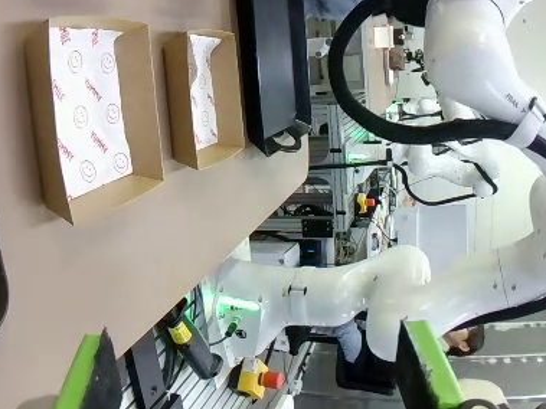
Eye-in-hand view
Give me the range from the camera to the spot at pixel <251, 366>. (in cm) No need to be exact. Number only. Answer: 107
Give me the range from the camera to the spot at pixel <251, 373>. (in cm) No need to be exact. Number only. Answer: 107
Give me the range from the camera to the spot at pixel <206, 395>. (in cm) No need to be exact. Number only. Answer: 94
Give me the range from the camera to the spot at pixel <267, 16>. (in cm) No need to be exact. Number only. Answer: 79
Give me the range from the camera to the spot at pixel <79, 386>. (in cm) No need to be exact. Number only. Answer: 10
